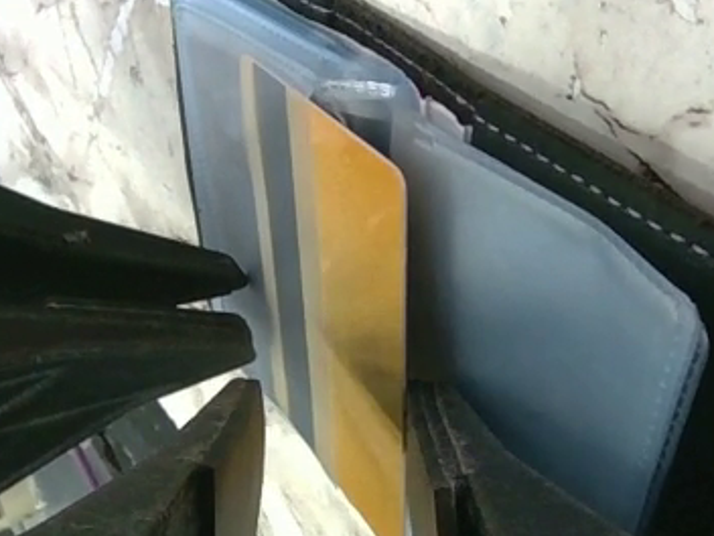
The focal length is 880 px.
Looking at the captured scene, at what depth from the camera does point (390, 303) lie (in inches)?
5.62

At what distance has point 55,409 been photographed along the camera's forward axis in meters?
0.18

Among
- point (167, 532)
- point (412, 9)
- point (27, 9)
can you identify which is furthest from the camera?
point (27, 9)

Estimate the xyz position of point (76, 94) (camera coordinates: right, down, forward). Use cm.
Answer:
(-9.8, -6.1, 31.1)

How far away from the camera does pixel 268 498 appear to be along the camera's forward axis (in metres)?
0.27

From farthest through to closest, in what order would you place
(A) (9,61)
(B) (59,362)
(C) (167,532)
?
1. (A) (9,61)
2. (B) (59,362)
3. (C) (167,532)

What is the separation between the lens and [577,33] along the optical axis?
10.8cm

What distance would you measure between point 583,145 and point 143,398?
0.12 meters

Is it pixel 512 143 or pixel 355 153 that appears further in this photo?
pixel 355 153

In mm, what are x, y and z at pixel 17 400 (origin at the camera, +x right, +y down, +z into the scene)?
(-63, 25, 164)

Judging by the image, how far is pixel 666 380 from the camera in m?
0.10

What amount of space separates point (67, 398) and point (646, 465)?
0.388ft

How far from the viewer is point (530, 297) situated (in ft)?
0.39

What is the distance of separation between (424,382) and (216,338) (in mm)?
55

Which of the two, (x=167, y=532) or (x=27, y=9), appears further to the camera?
(x=27, y=9)

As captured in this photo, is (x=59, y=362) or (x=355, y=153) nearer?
(x=355, y=153)

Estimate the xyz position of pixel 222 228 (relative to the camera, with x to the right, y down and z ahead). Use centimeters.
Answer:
(-2.9, -0.9, 19.3)

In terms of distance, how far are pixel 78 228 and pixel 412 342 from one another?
0.07m

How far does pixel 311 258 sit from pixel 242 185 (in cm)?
2.6

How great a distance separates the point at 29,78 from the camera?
364 mm

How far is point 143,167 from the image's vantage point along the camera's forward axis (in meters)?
0.27

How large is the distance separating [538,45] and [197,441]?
2.63 inches

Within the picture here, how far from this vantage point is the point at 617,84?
10.5cm
